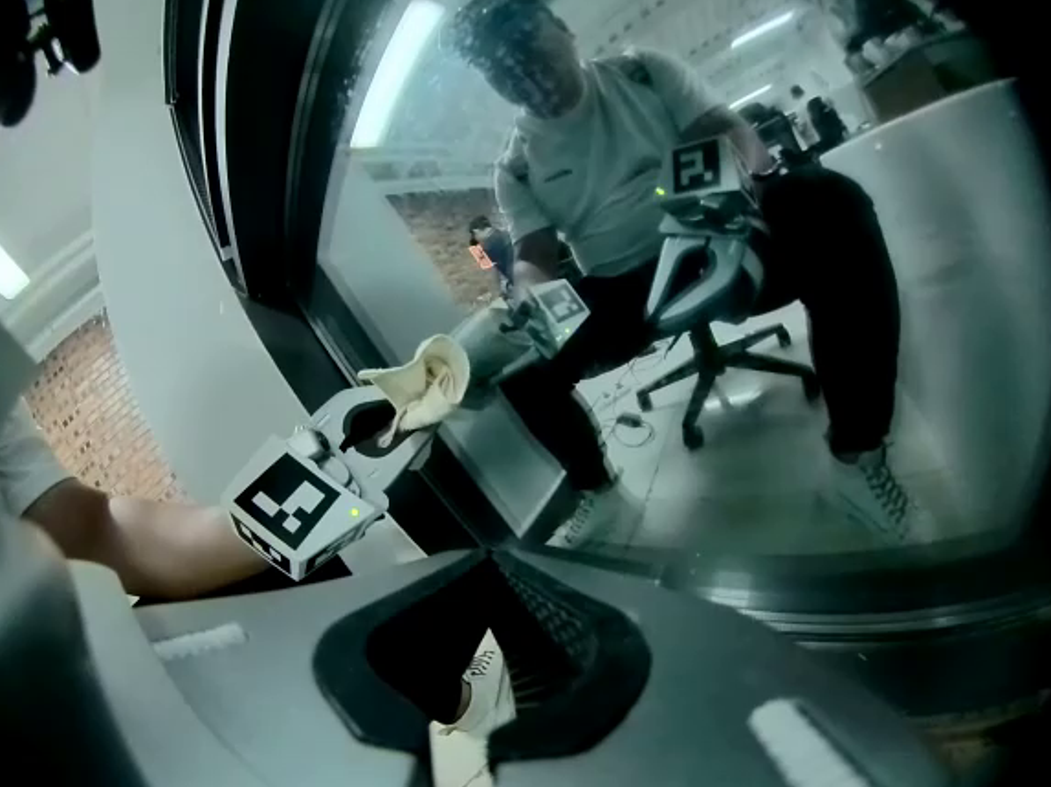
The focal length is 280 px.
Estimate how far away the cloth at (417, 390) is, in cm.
23.6
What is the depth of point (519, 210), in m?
0.569
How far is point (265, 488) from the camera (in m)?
0.143
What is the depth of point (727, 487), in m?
0.521
